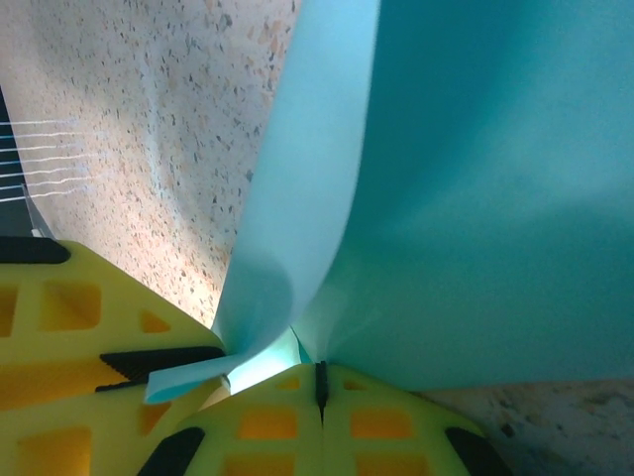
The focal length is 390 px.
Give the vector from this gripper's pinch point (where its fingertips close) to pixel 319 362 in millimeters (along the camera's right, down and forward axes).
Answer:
(-1, -5, 2)

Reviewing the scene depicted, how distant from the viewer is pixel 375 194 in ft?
0.226

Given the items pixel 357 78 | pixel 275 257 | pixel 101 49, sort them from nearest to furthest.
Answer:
pixel 357 78
pixel 275 257
pixel 101 49

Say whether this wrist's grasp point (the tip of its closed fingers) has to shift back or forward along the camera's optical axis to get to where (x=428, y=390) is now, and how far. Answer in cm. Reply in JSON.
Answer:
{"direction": "back", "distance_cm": 2.1}

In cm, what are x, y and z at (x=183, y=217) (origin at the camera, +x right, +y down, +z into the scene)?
(-4.9, -0.9, 14.0)

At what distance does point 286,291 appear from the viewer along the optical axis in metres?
0.094

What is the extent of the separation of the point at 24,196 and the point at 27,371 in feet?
2.193

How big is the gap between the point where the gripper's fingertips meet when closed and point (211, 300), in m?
0.063

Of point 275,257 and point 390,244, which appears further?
point 275,257

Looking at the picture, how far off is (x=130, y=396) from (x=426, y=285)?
0.053 m

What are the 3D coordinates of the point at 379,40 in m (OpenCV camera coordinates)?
(0.010, -0.032, 0.061)

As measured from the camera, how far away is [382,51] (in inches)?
2.39

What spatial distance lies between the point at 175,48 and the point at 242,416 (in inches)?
4.06

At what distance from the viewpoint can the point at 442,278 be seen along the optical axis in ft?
0.208

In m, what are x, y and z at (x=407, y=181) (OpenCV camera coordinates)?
(0.015, -0.010, 0.063)

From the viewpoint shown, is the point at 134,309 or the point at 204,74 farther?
the point at 204,74

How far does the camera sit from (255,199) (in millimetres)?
98

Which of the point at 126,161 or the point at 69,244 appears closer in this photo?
the point at 69,244

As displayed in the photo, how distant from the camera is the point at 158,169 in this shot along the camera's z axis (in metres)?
0.147

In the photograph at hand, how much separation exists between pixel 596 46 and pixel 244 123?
0.073 meters

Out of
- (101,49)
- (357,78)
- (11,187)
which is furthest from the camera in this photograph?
(11,187)

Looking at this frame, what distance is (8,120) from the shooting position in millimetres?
531

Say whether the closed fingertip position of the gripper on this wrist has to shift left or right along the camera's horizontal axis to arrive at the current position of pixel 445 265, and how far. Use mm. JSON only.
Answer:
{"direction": "right", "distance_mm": 19}

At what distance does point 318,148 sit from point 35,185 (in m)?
0.524

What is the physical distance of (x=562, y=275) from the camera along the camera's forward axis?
0.164 feet

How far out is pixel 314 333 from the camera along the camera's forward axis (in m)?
0.092

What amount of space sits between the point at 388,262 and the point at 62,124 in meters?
0.276
